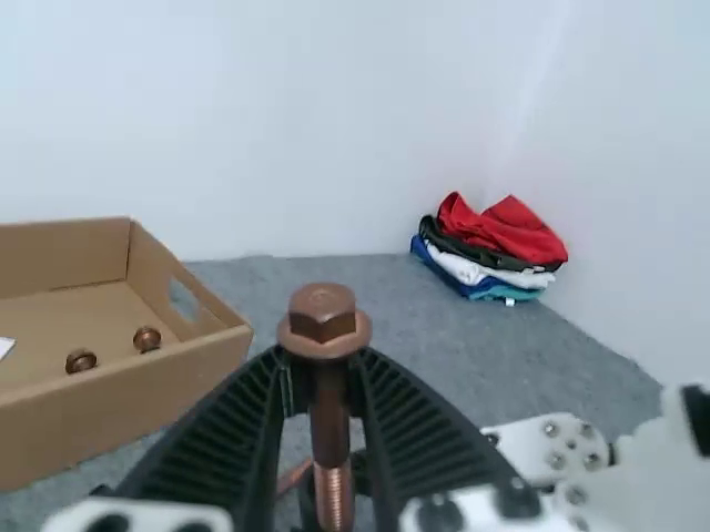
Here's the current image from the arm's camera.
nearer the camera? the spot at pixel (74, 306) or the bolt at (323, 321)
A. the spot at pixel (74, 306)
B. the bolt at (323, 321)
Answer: B
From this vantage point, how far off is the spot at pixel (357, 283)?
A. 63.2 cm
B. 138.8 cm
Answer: A
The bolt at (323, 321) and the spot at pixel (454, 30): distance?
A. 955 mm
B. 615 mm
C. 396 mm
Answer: B
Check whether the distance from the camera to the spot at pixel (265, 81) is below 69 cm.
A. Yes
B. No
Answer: A
